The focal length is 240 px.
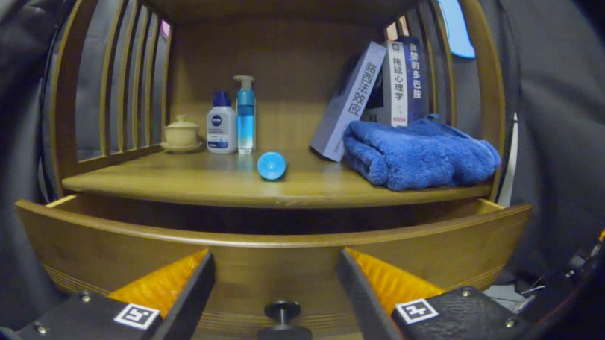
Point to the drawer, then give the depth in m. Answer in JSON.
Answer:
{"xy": [271, 257], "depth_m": 0.149}

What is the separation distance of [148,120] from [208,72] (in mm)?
202

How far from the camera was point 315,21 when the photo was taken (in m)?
0.511

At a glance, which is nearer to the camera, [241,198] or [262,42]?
[241,198]

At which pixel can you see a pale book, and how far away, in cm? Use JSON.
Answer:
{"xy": [350, 100], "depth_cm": 39.6}

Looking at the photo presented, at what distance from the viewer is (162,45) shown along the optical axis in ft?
1.485

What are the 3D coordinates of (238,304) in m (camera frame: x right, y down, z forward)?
(-0.045, 0.116, 0.151)

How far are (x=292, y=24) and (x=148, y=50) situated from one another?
1.154 feet

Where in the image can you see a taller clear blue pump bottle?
[245,115]

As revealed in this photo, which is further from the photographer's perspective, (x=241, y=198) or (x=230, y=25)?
(x=230, y=25)

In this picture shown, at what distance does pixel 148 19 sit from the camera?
327 millimetres

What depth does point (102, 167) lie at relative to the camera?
0.913 feet

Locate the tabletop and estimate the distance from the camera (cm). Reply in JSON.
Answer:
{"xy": [212, 186], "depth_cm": 24.1}

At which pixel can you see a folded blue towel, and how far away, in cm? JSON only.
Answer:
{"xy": [421, 156], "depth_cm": 22.8}

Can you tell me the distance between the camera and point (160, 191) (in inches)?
8.28

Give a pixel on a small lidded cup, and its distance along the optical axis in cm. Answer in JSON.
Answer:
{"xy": [181, 132], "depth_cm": 44.4}

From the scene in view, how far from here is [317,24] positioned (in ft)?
1.691

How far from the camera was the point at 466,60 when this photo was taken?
58.5cm

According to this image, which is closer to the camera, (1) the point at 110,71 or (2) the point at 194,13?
(1) the point at 110,71

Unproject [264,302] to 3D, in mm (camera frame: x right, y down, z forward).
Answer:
(-25, 112, 153)

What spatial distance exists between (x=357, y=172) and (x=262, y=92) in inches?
13.67

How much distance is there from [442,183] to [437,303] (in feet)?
0.656

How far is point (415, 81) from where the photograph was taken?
1.271 feet
